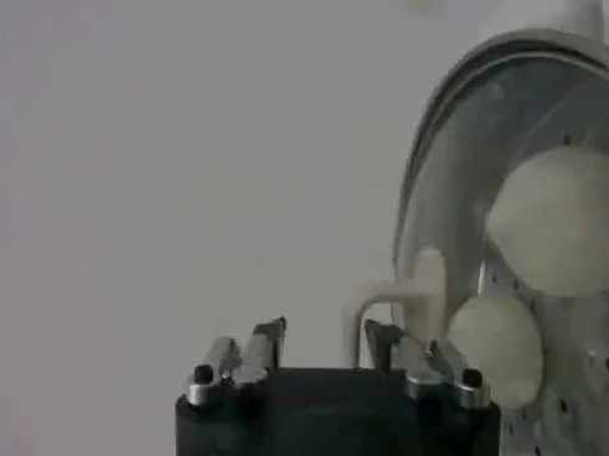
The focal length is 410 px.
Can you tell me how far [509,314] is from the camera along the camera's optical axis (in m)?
0.262

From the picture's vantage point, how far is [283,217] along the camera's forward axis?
47.8cm

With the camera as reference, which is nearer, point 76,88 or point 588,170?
point 588,170

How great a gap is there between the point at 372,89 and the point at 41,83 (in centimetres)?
38.0

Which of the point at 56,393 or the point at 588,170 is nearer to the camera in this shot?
the point at 588,170

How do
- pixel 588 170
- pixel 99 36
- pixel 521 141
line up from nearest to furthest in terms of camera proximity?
pixel 588 170
pixel 521 141
pixel 99 36

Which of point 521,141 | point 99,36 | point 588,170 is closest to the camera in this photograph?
point 588,170

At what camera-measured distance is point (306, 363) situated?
48.0 cm

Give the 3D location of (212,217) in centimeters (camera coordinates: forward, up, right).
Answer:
(47.9, 1.2, -10.7)

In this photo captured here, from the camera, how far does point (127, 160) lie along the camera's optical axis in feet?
1.554

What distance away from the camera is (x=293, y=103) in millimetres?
474

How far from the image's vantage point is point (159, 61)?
0.470 m

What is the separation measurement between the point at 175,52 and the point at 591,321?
0.468 m

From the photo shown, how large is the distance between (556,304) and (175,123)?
1.357 feet

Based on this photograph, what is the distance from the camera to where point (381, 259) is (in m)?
0.482

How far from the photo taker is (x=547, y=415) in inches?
9.85

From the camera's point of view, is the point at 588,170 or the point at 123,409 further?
the point at 123,409

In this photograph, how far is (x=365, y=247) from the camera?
0.481 m

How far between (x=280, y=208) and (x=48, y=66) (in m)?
0.311

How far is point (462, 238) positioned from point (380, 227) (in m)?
0.174

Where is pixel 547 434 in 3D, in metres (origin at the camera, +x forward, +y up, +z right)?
(0.250, -0.128, 0.150)

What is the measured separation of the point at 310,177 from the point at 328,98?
9.4cm

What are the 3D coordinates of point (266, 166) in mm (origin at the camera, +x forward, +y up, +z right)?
(476, 71, -45)
